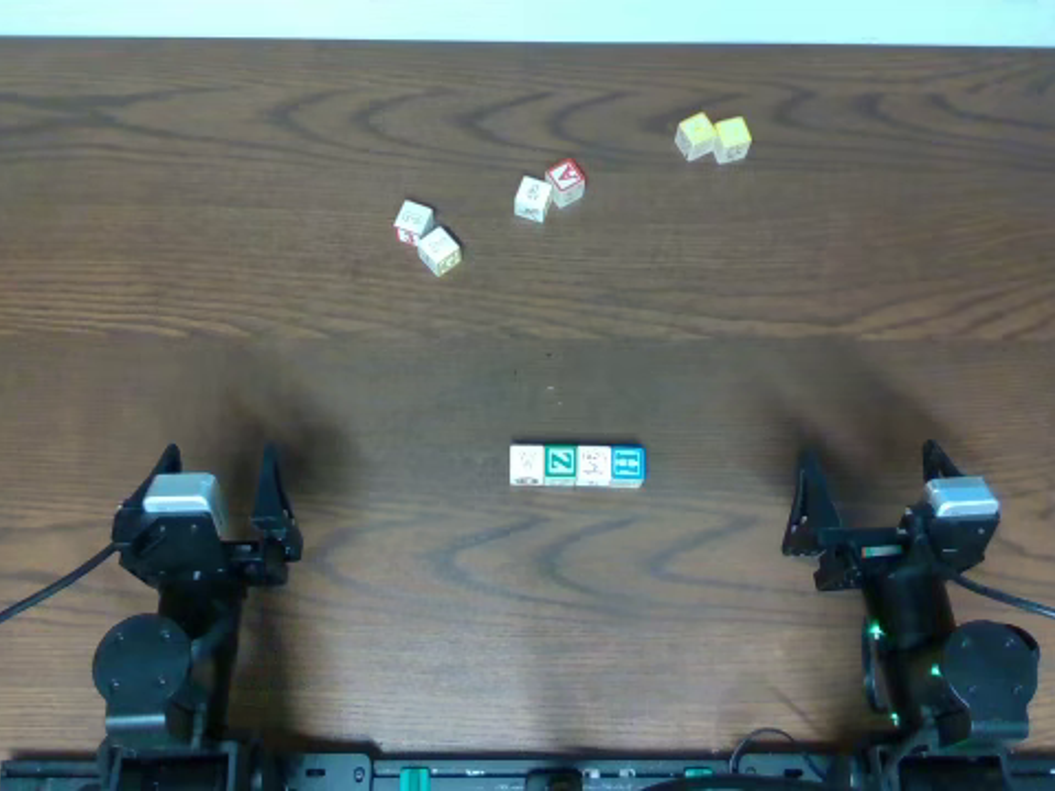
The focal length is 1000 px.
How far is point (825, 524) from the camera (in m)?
0.693
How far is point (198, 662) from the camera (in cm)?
60.6
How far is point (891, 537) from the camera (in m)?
0.694
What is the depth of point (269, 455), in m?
0.739
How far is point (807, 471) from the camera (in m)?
0.737
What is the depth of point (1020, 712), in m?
0.583
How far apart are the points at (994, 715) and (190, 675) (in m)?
0.471
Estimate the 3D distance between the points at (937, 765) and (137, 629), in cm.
51.2
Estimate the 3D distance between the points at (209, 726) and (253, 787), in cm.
6.4
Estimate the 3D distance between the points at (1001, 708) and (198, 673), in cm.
47.5
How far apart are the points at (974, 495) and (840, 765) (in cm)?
21.9
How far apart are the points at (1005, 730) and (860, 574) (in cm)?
15.0
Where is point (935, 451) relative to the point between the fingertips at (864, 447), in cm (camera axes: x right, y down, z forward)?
5.0, 0.3, -0.8
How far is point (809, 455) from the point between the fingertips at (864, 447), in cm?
5.1
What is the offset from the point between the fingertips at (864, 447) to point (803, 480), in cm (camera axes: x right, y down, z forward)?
-5.0, 2.4, -1.1
